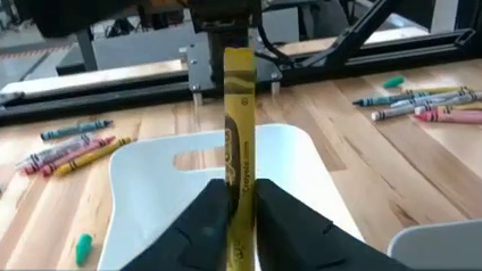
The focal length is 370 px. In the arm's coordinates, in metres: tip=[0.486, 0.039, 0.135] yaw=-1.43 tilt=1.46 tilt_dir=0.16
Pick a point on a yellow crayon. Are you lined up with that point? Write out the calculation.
Yellow crayon: pixel (86, 158)
Where the gripper would land if it went straight down: (243, 198)
Offset right in the picture ≈ -0.165 m
Offset up in the picture ≈ 0.265 m
Picture right, in the arm's axes = (cos(yaw), sin(yaw)) = (cos(-1.43), sin(-1.43)) = (0.140, -0.990)
Picture up, in the arm's axes = (-sin(yaw), cos(yaw)) = (0.990, 0.140)
Move = offset right × picture right + offset up × picture up = -0.165 × (0.140, -0.990) + 0.265 × (0.990, 0.140) = (0.239, 0.200) m
Goal = tip + move = (0.486, 0.039) + (0.239, 0.200) = (0.725, 0.239) m
Length of the move = √(0.239² + 0.200²) = 0.312 m
Lined up (within 0.02 m)? 0.312 ≥ 0.02, so no
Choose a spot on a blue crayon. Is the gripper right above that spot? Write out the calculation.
Blue crayon: pixel (99, 124)
Where the gripper would land if it went straight down: (243, 198)
Offset right in the picture ≈ -0.172 m
Offset up in the picture ≈ 0.347 m
Picture right, in the arm's axes = (cos(yaw), sin(yaw)) = (cos(-1.43), sin(-1.43)) = (0.140, -0.990)
Picture up, in the arm's axes = (-sin(yaw), cos(yaw)) = (0.990, 0.140)
Move = offset right × picture right + offset up × picture up = -0.172 × (0.140, -0.990) + 0.347 × (0.990, 0.140) = (0.319, 0.219) m
Goal = tip + move = (0.486, 0.039) + (0.319, 0.219) = (0.805, 0.258) m
Length of the move = √(0.319² + 0.219²) = 0.387 m
Lined up (within 0.02 m)? 0.387 ≥ 0.02, so no
